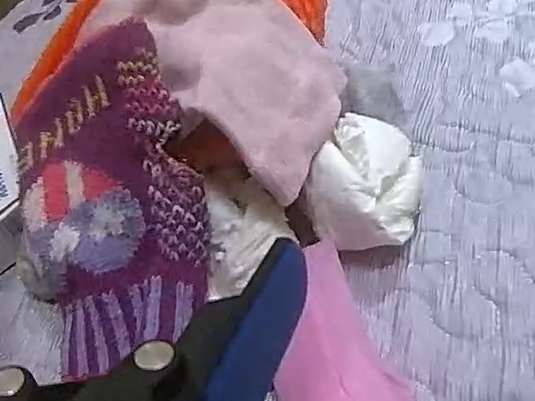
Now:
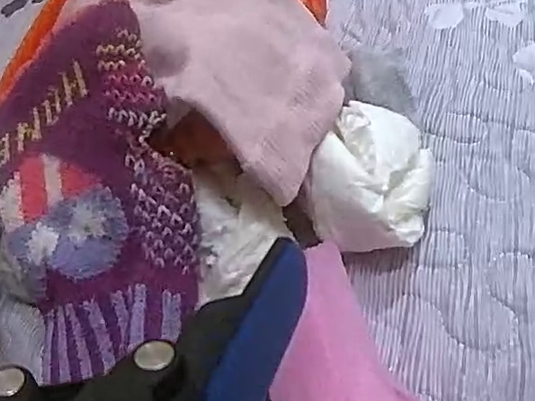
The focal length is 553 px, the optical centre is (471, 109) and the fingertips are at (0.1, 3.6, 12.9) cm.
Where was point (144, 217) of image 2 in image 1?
[160, 216]
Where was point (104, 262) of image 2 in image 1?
[122, 257]
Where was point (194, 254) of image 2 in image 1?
[205, 250]
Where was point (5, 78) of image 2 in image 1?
[25, 91]
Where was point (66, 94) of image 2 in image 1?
[88, 106]
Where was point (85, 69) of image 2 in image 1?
[107, 83]
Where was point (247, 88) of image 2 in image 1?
[253, 101]
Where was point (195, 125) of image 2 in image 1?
[207, 133]
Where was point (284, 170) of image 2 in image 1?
[287, 174]
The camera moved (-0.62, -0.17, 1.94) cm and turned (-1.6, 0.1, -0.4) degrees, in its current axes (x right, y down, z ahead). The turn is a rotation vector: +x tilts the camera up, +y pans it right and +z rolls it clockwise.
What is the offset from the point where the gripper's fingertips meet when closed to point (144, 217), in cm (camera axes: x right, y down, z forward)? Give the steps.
In image 1: (160, 216)
Lens distortion: large, but it mostly cancels out here
Corrected for the turn = (160, 216) rotated by (1.6, -0.1, 0.4) degrees = (160, 198)
Parallax in y = 198 - 217 = -19 px
Pixels from centre = 198 - 109 = 89 px
Depth = (focal length × move down - pixels from centre × move ahead) / parallax = (553 × (-0.17) - 89 × 1.94) / (-19) = (-94.01 - 172.66) / (-19) = -266.67 / (-19) = 14.0 cm
Right of the camera ≈ -9.6 cm
Down from the camera ≈ 3.2 cm
Offset = (right, down, depth) - fingertips = (-9.6, 3.2, 14.0) - (0.1, 3.6, 12.9) = (-9.7, -0.4, 1.1) cm
If I closed now, would that point be between the fingertips? no
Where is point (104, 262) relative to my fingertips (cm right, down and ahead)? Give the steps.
In image 1: (122, 257)
Lens distortion: large, but it mostly cancels out here
Corrected for the turn = (122, 257) rotated by (1.6, -0.1, 0.4) degrees = (122, 238)
Parallax in y = 238 - 262 = -24 px
Pixels from centre = 238 - 109 = 129 px
Depth = (focal length × move down - pixels from centre × move ahead) / parallax = (553 × (-0.17) - 129 × 1.94) / (-24) = (-94.01 - 250.26) / (-24) = -344.27 / (-24) = 14.3 cm
Right of the camera ≈ -11.7 cm
Down from the camera ≈ 4.9 cm
Offset = (right, down, depth) - fingertips = (-11.7, 4.9, 14.3) - (0.1, 3.6, 12.9) = (-11.8, 1.3, 1.4) cm
If I closed now, would that point be between the fingertips? no
